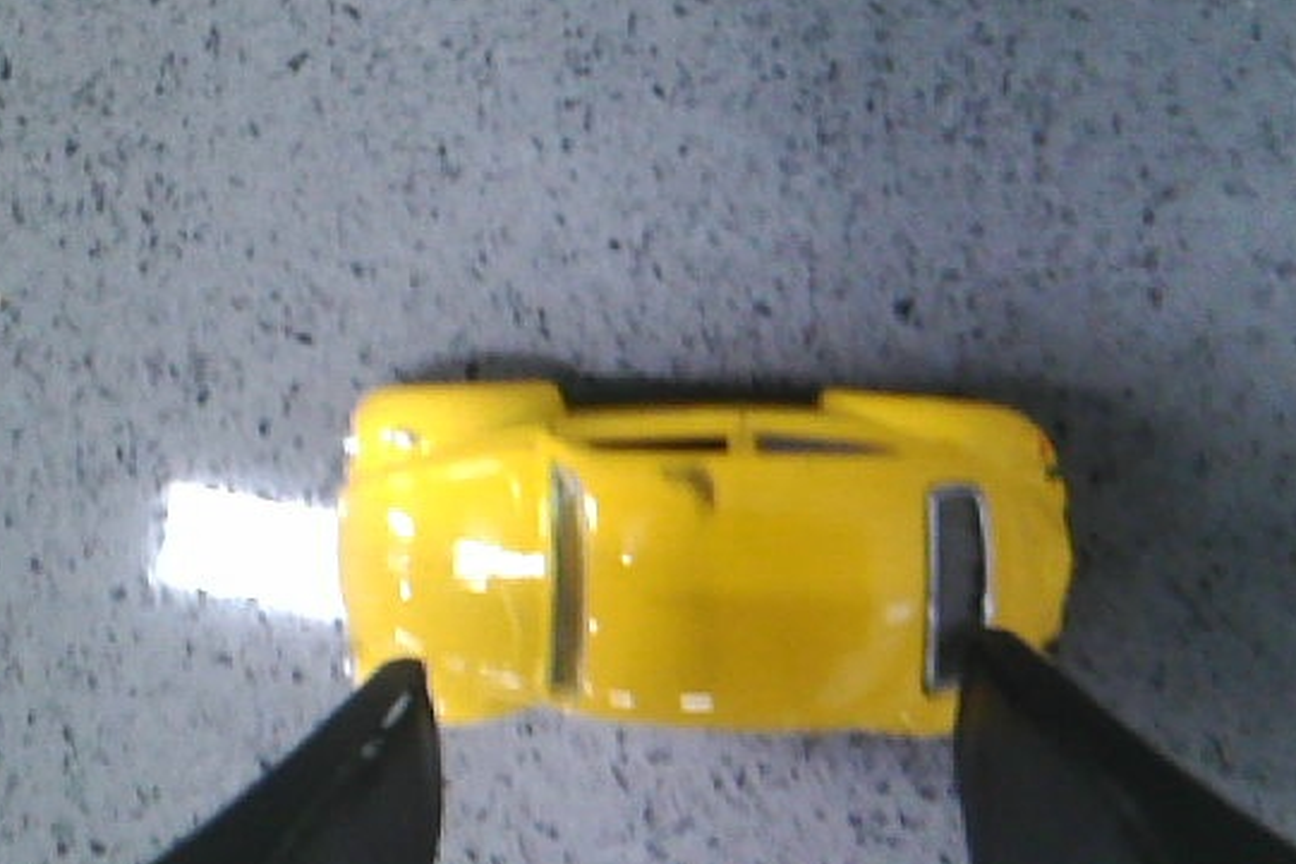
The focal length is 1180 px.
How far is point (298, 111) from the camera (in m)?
0.180
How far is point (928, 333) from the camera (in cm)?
17.9
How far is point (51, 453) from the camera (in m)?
0.185
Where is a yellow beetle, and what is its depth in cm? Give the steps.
Position in the image: (698, 566)
Edges: (342, 547), (1070, 566)
Apparent size = sqrt((1070 - 342)^2 + (566 - 547)^2) = 728 px
Actual size ≈ 9.8 cm
Distance = focal length * actual size / apparent size = 1180 * 9.8 / 728 = 15.9 cm
